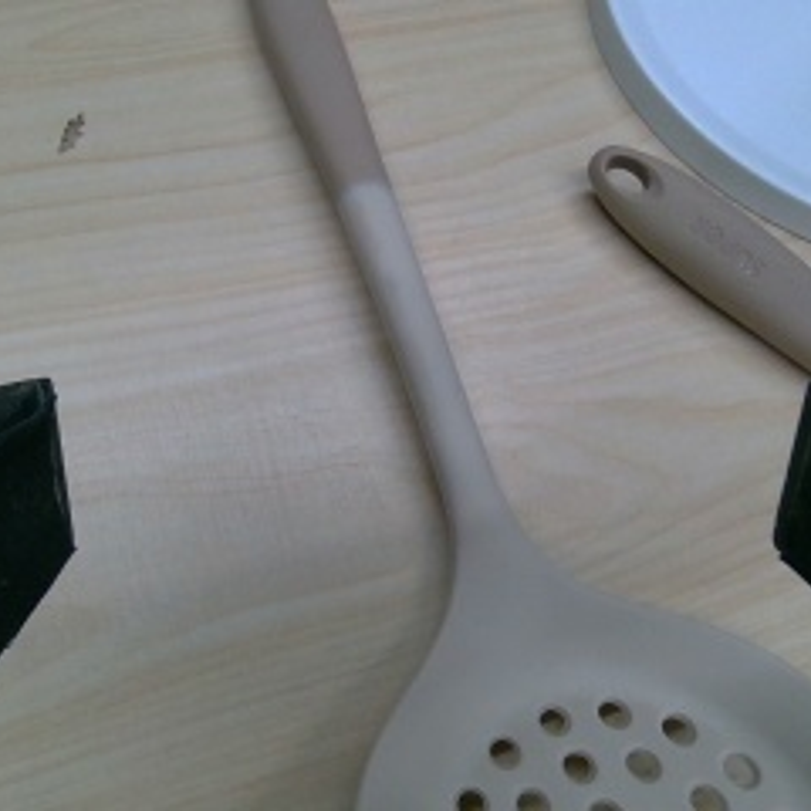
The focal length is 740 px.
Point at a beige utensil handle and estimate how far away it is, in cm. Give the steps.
Location: (701, 238)
Edge pixels: (750, 329), (802, 263)
Size in the image = sqrt((802 - 750)**2 + (329 - 263)**2) = 84 px
Actual size ~ 2.2 cm
Distance = focal length * actual size / size in the image = 740 * 2.2 / 84 = 19.4 cm
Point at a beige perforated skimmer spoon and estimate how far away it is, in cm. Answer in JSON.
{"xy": [589, 704], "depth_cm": 15.9}
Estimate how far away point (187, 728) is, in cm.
15.9
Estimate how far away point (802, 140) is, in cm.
22.7
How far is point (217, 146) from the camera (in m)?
0.222
